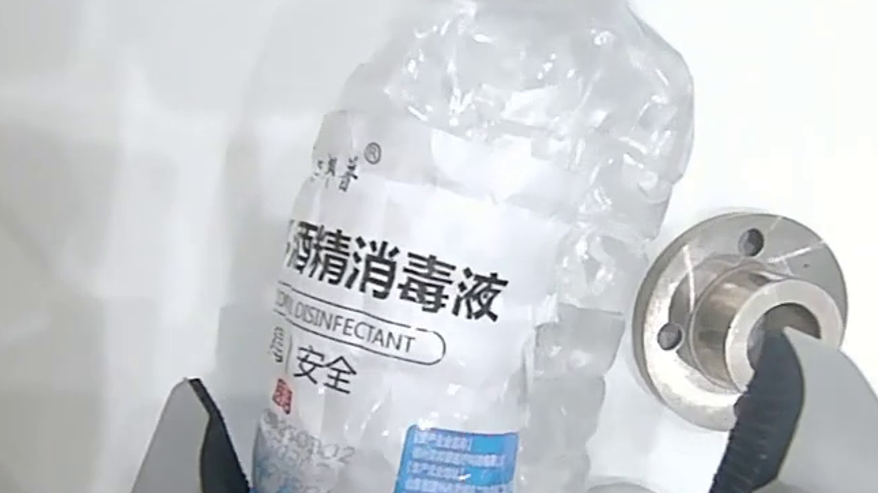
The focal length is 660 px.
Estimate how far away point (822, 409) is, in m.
0.088
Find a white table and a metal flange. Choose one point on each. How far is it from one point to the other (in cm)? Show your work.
White table: at (2, 155), depth: about 13.6 cm
Metal flange: at (735, 313), depth: about 15.6 cm
Gap across the image: about 16.5 cm
Depth gap = 15.6 - 13.6 = 2.0 cm
Total distance = sqrt(gap across the image^2 + depth gap^2) = sqrt(16.5^2 + 2.0^2) = 16.6 cm
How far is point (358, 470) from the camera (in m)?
0.107
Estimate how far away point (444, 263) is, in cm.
10.5
